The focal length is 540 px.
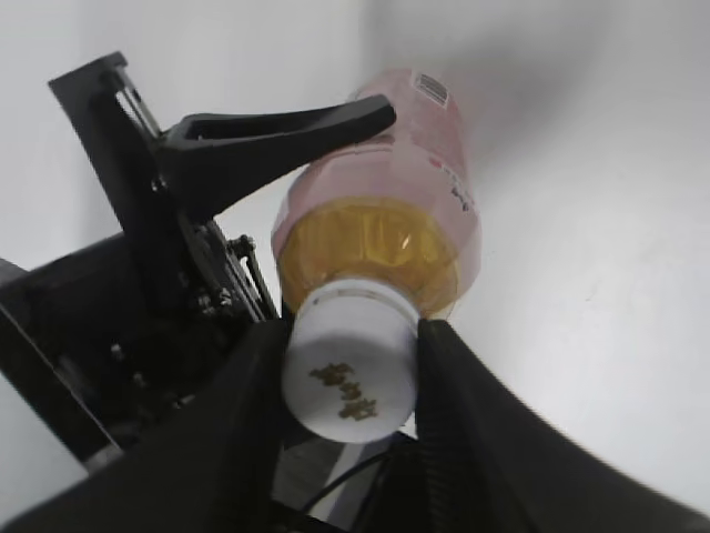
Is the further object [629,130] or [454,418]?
[629,130]

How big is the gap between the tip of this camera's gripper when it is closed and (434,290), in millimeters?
40

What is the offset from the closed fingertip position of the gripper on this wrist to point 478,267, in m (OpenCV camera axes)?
(0.040, -0.019, 0.054)

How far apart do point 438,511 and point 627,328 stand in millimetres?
223

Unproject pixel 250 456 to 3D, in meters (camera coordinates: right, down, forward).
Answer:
(-0.016, 0.032, 0.082)

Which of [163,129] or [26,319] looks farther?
[163,129]

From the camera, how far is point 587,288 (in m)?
0.289

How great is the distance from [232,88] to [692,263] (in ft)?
0.942

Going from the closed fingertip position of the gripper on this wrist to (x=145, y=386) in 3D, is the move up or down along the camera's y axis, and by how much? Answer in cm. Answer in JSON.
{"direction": "down", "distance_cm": 2.3}

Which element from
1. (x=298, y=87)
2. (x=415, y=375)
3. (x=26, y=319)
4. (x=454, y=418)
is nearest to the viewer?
(x=454, y=418)

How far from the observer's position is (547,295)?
300 mm

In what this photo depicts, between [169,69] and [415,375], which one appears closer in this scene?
[415,375]

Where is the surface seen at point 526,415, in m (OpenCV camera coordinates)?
(0.025, 0.025, 0.081)

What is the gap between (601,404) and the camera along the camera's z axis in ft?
0.990

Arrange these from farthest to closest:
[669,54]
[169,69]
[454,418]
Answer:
[169,69] → [669,54] → [454,418]

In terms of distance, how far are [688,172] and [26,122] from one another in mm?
506

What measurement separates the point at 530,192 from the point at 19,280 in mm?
234

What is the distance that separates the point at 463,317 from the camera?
1.078 feet

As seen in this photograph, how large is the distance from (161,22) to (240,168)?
0.252 meters

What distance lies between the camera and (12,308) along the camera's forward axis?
0.572 ft

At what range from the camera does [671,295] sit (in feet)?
0.887

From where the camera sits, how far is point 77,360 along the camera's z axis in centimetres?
17.9

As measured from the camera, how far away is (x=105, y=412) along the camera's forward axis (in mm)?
180

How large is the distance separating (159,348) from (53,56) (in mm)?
360

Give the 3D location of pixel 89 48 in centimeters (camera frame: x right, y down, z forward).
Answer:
(-20.4, -15.1, 41.7)

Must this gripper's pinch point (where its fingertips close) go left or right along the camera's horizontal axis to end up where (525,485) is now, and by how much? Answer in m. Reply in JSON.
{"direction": "right", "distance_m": 0.021}

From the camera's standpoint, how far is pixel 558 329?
0.302 meters
